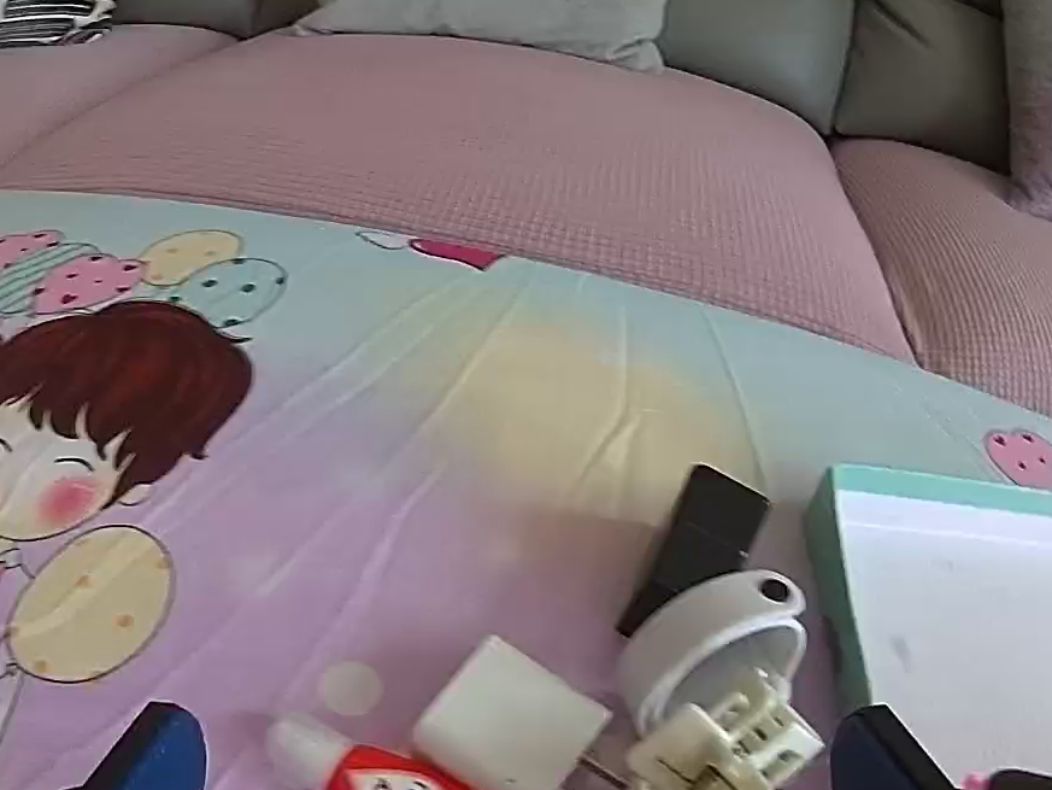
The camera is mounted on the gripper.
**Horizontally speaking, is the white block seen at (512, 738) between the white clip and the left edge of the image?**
Yes.

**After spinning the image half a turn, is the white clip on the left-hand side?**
Yes.

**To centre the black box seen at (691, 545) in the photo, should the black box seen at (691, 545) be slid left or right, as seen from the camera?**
Left.

